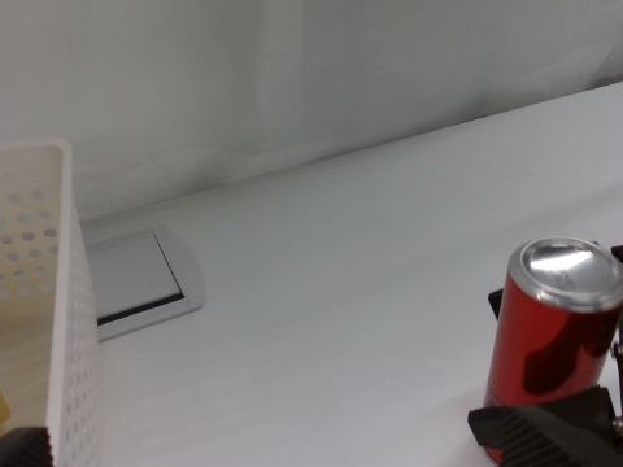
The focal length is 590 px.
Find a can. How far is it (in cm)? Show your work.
Position in the image: (550, 330)
Edge pixels: (549, 400), (572, 239)
Apparent size = √((572 - 549)² + (400 - 239)²) = 163 px
Actual size ≈ 8.3 cm
Distance from the camera = focal length × actual size / apparent size = 590 × 8.3 / 163 = 30.0 cm
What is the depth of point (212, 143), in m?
0.557
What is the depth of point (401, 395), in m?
0.393
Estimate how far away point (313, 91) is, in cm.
57.6
